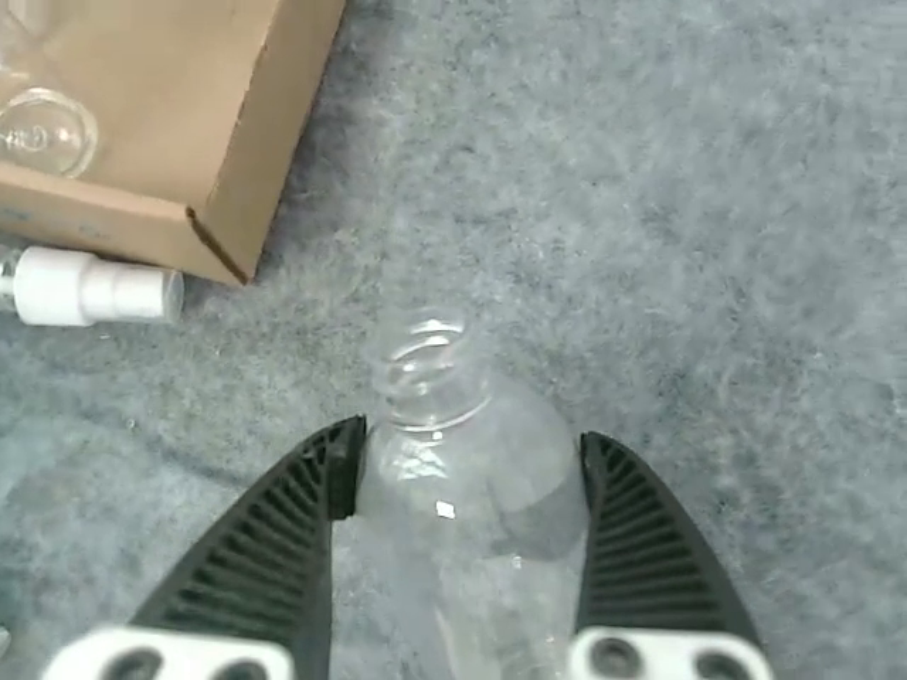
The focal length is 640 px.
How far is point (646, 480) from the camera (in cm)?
11.5
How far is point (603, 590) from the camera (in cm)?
9.0
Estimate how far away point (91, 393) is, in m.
0.199
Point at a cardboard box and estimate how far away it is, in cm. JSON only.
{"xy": [200, 88], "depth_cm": 22.1}
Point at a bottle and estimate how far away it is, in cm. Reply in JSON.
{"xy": [471, 502], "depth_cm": 12.6}
